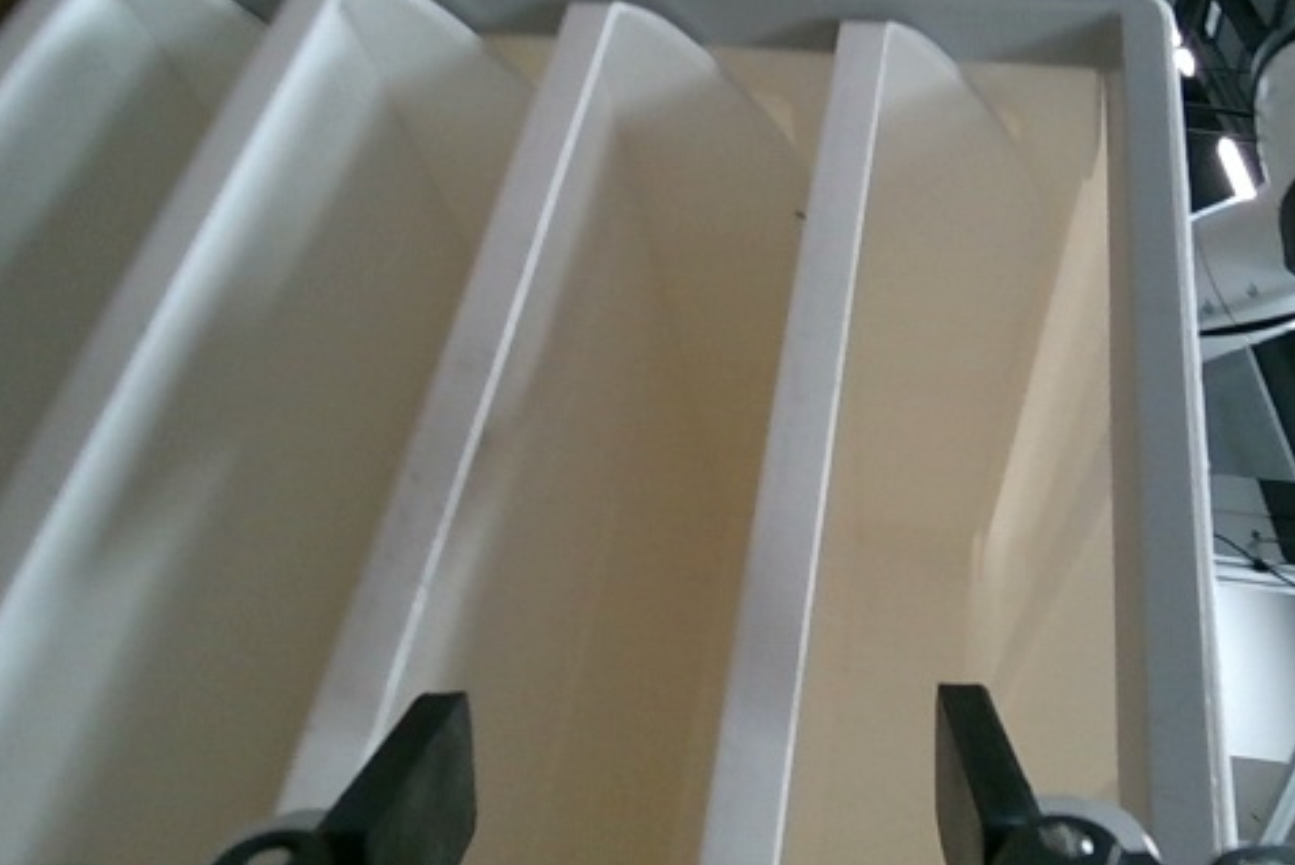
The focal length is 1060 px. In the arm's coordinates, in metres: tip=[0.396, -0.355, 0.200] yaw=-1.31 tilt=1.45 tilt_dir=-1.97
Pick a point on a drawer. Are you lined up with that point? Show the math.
Drawer: pixel (794, 566)
Spot straight below the gripper: (708, 730)
Gap right in the image ≈ 0.028 m
Gap up in the image ≈ 0.006 m
Image right, in the arm's axes = (cos(yaw), sin(yaw)) = (cos(-1.31), sin(-1.31)) = (0.258, -0.966)
Image up, in the arm's axes = (-sin(yaw), cos(yaw)) = (0.966, 0.258)
Move = gap right × image right + gap up × image up = 0.028 × (0.258, -0.966) + 0.006 × (0.966, 0.258) = (0.013, -0.025) m
Goal = tip + move = (0.396, -0.355) + (0.013, -0.025) = (0.409, -0.380) m
Distance to move = √(0.013² + (-0.025)²) = 0.028 m
Lined up (within 0.02 m)? 0.028 ≥ 0.02, so no
